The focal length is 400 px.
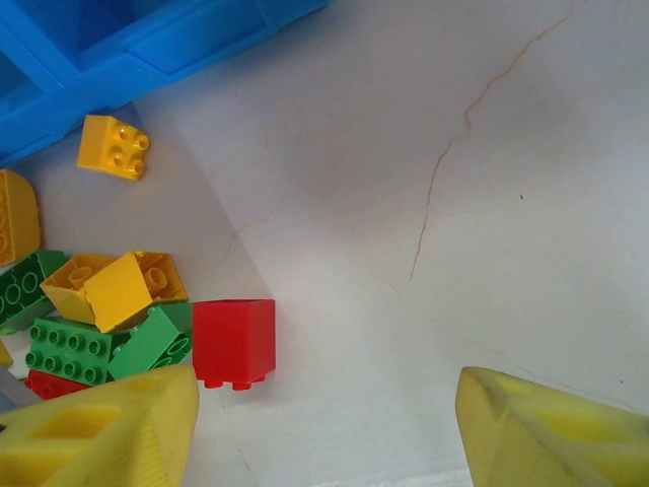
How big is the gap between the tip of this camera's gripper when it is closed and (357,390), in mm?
118

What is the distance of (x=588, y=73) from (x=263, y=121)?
6.57 inches

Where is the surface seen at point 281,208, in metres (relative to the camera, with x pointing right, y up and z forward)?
(-0.023, 0.020, 0.225)

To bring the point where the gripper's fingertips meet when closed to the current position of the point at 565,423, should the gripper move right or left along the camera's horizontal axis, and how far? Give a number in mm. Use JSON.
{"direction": "right", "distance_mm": 43}

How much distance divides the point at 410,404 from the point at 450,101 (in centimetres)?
15.3

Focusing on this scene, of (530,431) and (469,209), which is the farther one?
(469,209)

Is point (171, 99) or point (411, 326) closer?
point (411, 326)

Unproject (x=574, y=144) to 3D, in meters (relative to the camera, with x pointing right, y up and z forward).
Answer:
(0.117, 0.046, 0.183)

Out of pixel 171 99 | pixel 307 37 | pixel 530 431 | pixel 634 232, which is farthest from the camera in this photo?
pixel 171 99

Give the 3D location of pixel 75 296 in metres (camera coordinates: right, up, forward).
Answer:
(-0.142, -0.031, 0.228)

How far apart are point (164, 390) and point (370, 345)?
0.14 m

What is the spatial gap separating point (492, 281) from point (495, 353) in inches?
1.32

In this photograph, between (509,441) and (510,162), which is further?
(510,162)

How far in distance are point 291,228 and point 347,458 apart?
0.403 feet

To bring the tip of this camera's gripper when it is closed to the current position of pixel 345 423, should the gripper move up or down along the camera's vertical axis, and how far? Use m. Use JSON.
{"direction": "down", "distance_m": 0.059}

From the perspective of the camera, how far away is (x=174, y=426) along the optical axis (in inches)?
3.22

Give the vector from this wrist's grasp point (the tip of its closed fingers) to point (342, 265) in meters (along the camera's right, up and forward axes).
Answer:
(0.009, 0.022, 0.118)

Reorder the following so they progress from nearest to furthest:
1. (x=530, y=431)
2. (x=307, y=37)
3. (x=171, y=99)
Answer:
(x=530, y=431), (x=307, y=37), (x=171, y=99)

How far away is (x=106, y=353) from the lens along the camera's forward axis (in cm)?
23.0

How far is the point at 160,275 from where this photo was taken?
23.1cm

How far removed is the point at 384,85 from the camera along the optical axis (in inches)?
8.40

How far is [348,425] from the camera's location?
7.98 inches

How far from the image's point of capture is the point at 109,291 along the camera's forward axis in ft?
0.71

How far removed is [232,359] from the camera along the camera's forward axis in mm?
191

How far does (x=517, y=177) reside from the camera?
0.19 meters

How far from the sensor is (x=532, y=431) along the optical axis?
64mm

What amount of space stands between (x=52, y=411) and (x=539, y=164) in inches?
7.94
